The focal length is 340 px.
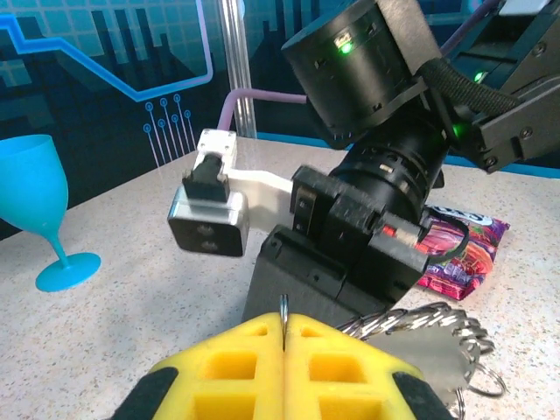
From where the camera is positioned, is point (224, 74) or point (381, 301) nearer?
point (381, 301)

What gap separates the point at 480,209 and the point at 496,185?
0.290 ft

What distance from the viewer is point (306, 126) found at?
0.82 meters

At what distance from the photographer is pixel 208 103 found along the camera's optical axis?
80.9 cm

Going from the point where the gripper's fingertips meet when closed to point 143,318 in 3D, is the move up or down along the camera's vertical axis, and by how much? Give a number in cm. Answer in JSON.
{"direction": "down", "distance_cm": 7.8}

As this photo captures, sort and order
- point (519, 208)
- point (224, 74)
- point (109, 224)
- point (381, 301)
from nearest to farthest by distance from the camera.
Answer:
point (381, 301)
point (519, 208)
point (109, 224)
point (224, 74)

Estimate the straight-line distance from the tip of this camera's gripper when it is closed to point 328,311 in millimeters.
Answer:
53

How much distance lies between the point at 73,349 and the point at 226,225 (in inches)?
9.93

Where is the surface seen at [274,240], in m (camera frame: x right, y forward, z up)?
(-0.003, 0.166, -0.015)

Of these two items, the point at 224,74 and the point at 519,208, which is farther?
the point at 224,74

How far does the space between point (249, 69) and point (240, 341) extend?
85.2 centimetres

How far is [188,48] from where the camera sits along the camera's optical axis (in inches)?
28.65

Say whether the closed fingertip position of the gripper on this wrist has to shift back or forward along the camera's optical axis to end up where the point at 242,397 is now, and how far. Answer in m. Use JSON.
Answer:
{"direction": "back", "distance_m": 0.034}

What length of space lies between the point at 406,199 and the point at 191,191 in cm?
11.3

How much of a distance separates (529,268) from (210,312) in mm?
345

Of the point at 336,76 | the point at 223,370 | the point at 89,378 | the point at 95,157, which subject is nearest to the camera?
the point at 223,370

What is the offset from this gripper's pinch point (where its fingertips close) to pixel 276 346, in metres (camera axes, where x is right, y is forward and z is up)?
(-0.002, -0.020, 0.005)

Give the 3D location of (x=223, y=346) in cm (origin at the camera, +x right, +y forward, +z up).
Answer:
(-1.2, 7.3, -3.0)

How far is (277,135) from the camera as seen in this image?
883mm

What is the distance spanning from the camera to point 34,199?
35.2 centimetres

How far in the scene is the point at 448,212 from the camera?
421 mm

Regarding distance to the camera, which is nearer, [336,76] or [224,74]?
[336,76]

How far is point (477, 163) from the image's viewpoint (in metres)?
0.19

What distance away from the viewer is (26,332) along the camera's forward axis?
346 millimetres

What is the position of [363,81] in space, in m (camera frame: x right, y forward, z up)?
(0.042, 0.171, 0.064)

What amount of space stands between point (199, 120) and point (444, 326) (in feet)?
2.56

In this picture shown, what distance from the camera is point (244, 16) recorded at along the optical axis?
0.78 metres
